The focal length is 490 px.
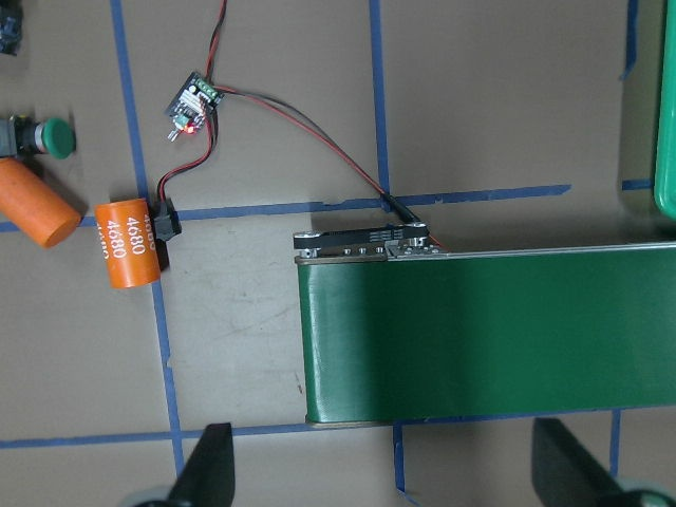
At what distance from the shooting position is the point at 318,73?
1.528 feet

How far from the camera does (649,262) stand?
17.09 inches

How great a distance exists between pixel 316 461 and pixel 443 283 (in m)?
0.259

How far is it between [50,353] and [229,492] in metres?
0.466

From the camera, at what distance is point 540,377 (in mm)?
451

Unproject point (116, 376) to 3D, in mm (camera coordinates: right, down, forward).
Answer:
(-239, 129, 521)

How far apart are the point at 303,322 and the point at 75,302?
0.822 ft

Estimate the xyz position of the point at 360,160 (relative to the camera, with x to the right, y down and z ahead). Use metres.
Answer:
(0.020, -0.094, 0.482)

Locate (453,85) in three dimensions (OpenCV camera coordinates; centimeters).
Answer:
(10.8, -16.4, 47.0)

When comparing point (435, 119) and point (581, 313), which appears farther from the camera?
point (435, 119)

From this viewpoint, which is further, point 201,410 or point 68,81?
point 201,410

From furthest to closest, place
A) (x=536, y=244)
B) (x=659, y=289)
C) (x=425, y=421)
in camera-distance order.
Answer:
(x=425, y=421) > (x=536, y=244) > (x=659, y=289)

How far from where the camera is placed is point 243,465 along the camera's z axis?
0.542 m

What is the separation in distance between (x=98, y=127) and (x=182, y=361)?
250mm

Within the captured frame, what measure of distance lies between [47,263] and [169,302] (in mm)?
130

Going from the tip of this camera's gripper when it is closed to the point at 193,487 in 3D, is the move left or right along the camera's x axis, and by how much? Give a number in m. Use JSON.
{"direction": "left", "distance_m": 0.046}

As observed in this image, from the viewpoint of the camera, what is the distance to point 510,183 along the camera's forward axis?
489 millimetres

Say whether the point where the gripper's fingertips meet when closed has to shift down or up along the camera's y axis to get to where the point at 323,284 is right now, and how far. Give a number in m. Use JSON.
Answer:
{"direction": "up", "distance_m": 0.032}

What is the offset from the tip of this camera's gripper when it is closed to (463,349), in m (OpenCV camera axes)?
(0.098, 0.027, 0.284)

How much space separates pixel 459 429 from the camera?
53.8 centimetres

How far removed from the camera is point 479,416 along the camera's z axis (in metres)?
0.535

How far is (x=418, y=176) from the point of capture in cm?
48.6

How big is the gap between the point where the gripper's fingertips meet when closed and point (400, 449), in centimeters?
41.5

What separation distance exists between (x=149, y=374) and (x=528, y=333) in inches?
15.19

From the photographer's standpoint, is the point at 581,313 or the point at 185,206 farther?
the point at 185,206

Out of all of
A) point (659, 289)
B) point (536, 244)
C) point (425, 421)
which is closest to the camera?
point (659, 289)

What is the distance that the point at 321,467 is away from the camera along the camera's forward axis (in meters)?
0.544
